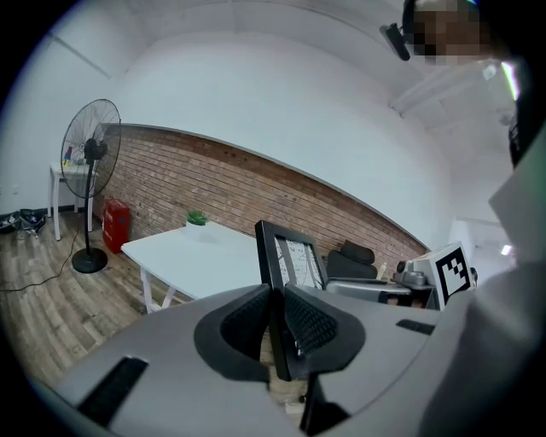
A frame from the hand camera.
Input: How far from the camera would you say the spot at pixel <388, 177> is in mm? Roughly is fine. Answer in JSON.
Output: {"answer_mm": 1017}
Input: How far away does the table at <200, 255> sit from the point where this was shot in mm? Roughly is fine. Answer in JSON.
Output: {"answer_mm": 543}
Input: Report the depth value at the spot at pixel <163, 155>. I need it in mm. Roughly is fine. Answer in JSON.
Output: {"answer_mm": 982}
Input: Quick one: depth of the spot at pixel <279, 138> in mm? Roughly is fine. Answer in JSON.
Output: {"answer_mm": 931}
Input: How distant is the spot at pixel <163, 155> from the table at <200, 255> in mm? Roughly is fine. Answer in JSON.
Output: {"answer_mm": 1208}
Input: How much more remote from the camera is the spot at pixel <387, 179> than the spot at pixel <381, 288> in mm? Roughly is fine. Answer in JSON.
Output: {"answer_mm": 906}
Input: Measure the spot at pixel <381, 288> to the spot at pixel <388, 177>, straight line. I need it in mm. Roughly is fine. Answer in JSON.
Output: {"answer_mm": 1457}
